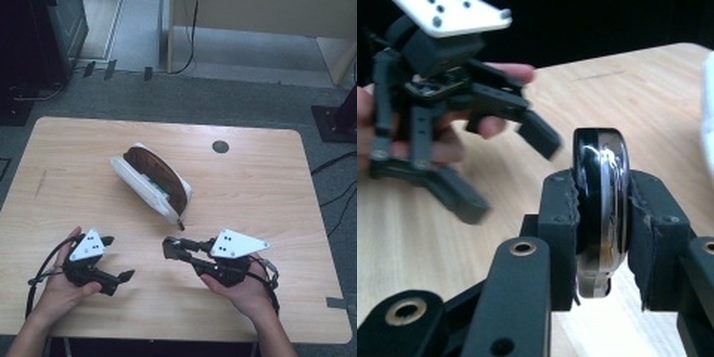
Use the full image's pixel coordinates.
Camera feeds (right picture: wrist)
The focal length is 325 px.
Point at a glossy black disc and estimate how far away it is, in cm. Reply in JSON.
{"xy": [600, 179], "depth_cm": 9.2}
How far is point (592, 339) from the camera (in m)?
0.189
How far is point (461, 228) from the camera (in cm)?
25.9
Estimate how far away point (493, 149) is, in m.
0.347
